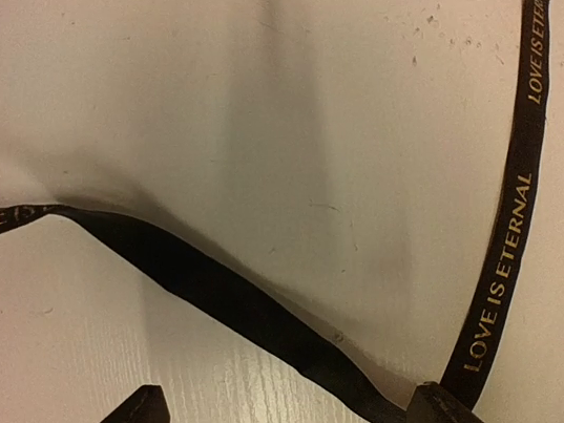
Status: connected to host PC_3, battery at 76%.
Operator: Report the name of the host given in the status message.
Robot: PC_3
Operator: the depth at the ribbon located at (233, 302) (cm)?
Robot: 16.5 centimeters.
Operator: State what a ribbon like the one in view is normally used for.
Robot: It is normally used for tying or decorating things such as gifts.
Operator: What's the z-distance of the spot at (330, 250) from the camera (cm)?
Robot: 16.9 centimeters.
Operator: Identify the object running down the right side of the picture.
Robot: It is a dark ribbon with gold lettering printed on it.
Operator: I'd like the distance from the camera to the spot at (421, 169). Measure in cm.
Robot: 17.3 centimeters.
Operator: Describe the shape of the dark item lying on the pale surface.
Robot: A long, thin, flat strip
